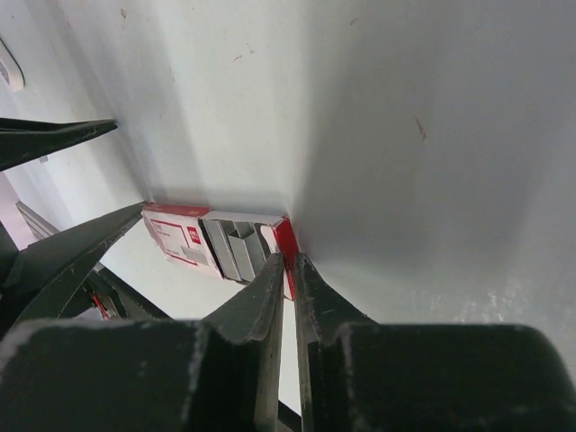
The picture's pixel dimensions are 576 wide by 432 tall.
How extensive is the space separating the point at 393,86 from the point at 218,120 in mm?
80

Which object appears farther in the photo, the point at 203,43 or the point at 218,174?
the point at 218,174

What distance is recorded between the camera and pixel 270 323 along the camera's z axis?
0.253 feet

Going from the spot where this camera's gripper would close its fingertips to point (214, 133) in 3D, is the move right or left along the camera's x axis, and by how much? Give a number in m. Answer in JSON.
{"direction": "left", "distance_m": 0.033}

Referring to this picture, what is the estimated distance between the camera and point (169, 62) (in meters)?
0.152

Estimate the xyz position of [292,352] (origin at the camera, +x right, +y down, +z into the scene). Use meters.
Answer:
(0.000, 0.077, 0.204)

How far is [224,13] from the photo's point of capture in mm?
118

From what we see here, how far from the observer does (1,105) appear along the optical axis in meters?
0.415

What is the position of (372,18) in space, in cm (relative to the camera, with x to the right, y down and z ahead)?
(2.0, -5.0, 8.7)

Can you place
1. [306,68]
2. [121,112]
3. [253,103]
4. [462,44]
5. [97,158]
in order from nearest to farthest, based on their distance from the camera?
[462,44]
[306,68]
[253,103]
[121,112]
[97,158]

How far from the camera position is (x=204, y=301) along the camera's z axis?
0.257 metres

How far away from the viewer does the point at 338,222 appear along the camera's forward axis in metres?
0.127

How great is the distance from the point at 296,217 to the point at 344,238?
0.074 ft

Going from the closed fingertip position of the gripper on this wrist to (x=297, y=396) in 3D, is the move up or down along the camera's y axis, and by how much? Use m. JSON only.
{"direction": "down", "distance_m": 0.100}

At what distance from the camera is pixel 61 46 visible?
0.726 ft

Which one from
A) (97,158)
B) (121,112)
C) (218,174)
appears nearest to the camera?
(218,174)

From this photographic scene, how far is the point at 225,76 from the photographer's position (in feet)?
0.433

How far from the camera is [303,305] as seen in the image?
0.090 m

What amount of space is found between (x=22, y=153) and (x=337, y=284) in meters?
0.154

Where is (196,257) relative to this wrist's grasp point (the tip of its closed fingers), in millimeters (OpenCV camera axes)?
(-53, 5, 50)

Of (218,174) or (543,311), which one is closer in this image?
(543,311)

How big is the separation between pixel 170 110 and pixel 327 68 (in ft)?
0.314

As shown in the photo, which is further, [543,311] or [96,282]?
[96,282]

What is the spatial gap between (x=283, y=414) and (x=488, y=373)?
263 mm

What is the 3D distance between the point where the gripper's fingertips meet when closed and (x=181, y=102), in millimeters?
86

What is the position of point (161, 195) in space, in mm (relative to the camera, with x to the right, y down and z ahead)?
(-82, -14, 222)
